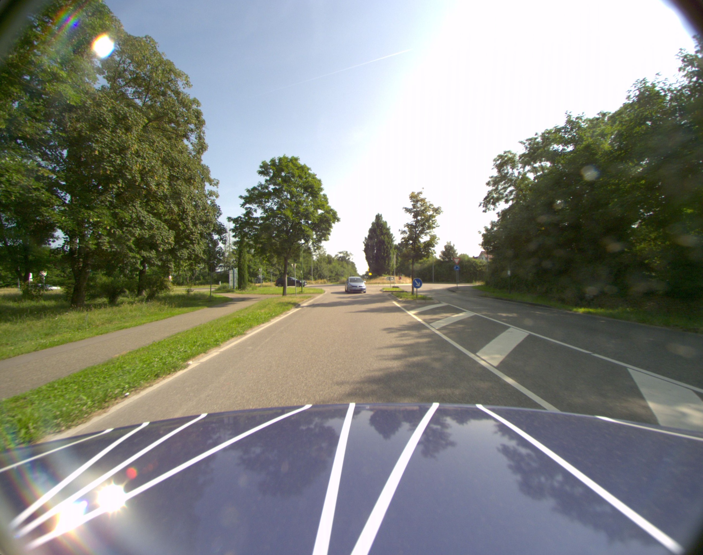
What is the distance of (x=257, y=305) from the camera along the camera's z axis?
1454cm

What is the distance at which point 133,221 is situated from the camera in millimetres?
9603

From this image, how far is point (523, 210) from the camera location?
57.6 ft

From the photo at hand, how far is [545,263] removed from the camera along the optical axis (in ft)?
55.5

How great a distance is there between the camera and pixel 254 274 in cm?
6288

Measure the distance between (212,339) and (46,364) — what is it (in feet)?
10.2

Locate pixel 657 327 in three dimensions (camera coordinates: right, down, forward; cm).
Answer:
(941, 145, 763)

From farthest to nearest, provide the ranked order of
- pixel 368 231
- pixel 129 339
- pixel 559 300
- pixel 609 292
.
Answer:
pixel 368 231 → pixel 559 300 → pixel 609 292 → pixel 129 339

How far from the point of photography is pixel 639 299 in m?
11.5

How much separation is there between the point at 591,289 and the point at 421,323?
11.6 m

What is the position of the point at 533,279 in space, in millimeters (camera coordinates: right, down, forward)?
(13336, -62, 18218)

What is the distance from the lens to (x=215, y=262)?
48.1 feet

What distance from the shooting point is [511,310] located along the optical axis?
11.9 m

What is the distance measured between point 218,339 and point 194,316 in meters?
5.77

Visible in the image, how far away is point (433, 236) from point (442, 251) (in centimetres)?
4438

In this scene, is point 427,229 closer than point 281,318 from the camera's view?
No

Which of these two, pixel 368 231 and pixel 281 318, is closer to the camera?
pixel 281 318

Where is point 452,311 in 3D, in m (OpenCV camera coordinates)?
(4.59, 1.43, 11.37)

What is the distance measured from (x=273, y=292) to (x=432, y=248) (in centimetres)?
1723

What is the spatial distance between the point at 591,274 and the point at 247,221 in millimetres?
22010

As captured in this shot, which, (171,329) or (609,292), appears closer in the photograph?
(171,329)

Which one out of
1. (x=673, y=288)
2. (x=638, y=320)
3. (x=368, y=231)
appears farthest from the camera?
(x=368, y=231)

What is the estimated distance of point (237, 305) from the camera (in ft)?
52.1
